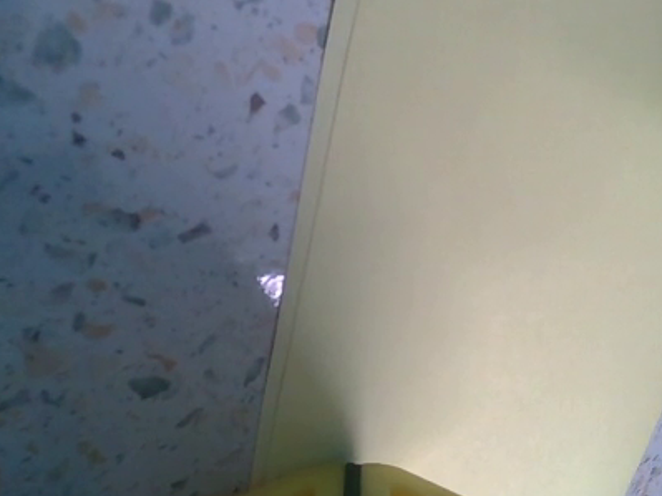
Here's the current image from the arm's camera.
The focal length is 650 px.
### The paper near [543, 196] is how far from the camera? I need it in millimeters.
95

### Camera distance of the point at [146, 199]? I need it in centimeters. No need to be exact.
6

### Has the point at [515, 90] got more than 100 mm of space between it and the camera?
no

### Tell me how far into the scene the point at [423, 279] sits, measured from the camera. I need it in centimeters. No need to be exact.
9

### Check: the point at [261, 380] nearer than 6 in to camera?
yes

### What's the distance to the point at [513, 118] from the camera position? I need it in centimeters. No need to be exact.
9

